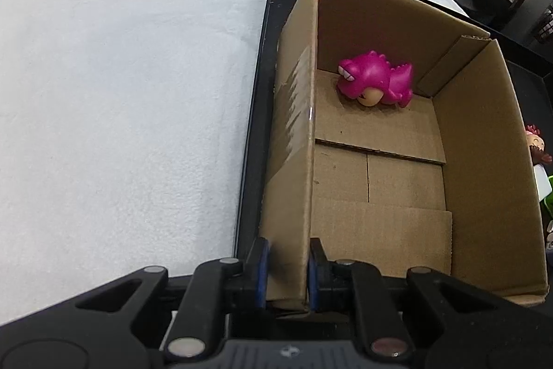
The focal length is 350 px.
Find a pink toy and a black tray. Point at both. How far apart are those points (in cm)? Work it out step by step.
Pink toy: pixel (368, 78), depth ≈ 24.9 cm
Black tray: pixel (536, 78), depth ≈ 39.4 cm
Gap in the image plane ≈ 30.4 cm
Depth gap = 39.4 - 24.9 = 14.5 cm
Total distance = √(gap in the image plane² + depth gap²) = √(30.4² + 14.5²) = 33.7 cm
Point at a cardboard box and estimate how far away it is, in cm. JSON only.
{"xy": [432, 183], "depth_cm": 26.9}
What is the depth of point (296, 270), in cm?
13.0
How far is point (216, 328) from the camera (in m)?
0.067
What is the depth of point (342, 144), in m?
0.257
